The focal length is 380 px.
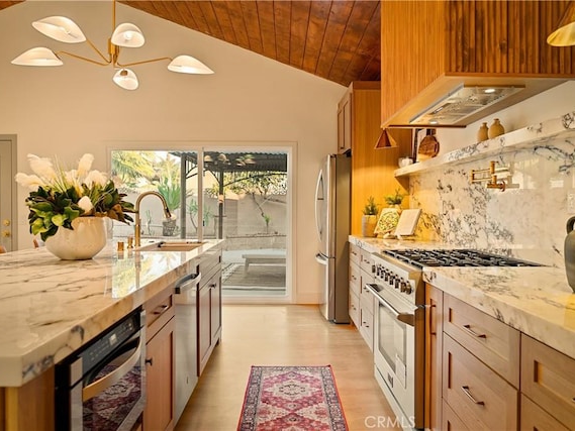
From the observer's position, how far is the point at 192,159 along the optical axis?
501cm

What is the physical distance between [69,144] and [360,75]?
3799mm

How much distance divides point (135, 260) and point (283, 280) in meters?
3.32

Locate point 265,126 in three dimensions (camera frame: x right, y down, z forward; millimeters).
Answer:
(-291, -1156, 4906)

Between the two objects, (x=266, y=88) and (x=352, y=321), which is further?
(x=266, y=88)

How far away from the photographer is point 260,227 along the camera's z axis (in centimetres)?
515

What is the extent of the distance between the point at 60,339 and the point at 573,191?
207cm

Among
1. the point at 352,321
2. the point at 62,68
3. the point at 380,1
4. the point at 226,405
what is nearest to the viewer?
the point at 226,405

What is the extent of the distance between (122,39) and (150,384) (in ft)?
6.89

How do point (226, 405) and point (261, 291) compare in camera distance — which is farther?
point (261, 291)

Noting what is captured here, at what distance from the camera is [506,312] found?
1.17 m

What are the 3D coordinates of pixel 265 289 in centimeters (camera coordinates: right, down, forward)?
(-30, 99, 509)

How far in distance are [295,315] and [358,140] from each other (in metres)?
2.09

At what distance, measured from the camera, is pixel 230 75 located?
4890mm

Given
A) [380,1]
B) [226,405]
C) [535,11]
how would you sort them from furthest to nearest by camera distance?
1. [380,1]
2. [226,405]
3. [535,11]

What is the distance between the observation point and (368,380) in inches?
108

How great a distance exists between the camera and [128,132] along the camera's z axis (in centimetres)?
489

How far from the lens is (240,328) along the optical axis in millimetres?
3892

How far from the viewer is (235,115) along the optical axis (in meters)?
4.90

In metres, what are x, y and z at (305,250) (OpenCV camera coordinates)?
(0.24, 0.46, 4.95)

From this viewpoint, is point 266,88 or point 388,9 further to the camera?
point 266,88

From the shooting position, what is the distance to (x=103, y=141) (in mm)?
4888

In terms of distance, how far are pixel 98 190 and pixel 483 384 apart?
191 cm
